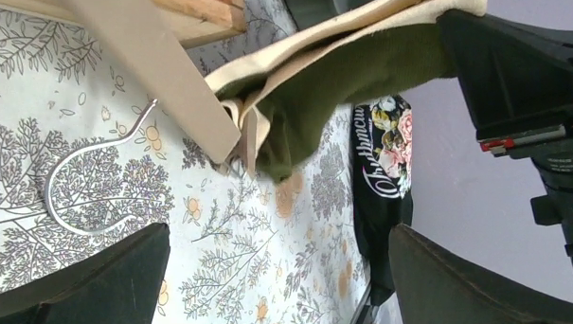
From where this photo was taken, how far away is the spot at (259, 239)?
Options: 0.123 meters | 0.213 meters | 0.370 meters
0.370 meters
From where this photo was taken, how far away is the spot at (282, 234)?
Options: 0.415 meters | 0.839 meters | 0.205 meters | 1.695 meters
0.415 meters
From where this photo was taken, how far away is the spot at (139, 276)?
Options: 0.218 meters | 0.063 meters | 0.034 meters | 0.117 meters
0.117 meters
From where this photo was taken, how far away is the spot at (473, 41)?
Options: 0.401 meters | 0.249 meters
0.249 meters
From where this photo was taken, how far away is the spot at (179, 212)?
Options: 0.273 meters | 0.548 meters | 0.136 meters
0.273 meters
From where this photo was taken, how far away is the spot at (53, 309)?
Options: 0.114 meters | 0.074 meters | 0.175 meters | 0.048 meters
0.074 meters
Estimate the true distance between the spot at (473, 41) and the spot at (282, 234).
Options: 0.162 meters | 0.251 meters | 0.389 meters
0.251 meters
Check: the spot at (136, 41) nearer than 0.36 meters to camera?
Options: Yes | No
Yes
